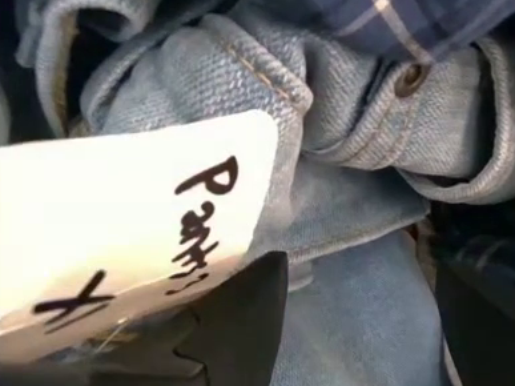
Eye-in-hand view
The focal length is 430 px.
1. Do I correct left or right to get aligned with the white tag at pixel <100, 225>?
The answer is left.
